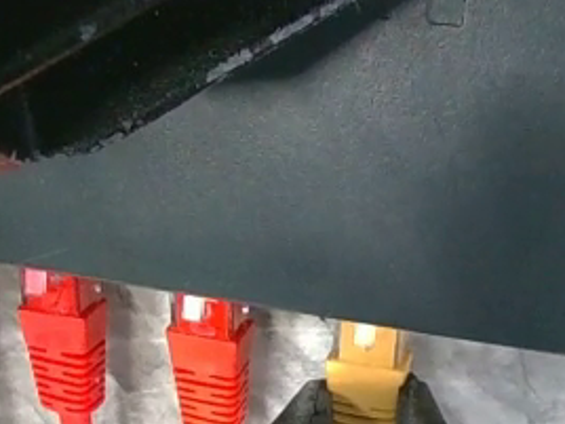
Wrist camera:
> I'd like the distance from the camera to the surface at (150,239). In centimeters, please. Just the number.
13.1
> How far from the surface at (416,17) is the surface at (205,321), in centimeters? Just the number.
6.5
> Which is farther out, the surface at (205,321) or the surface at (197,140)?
surface at (205,321)
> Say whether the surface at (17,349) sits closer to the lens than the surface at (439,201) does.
No.
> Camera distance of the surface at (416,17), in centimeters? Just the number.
10.8
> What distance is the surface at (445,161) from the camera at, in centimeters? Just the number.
11.3
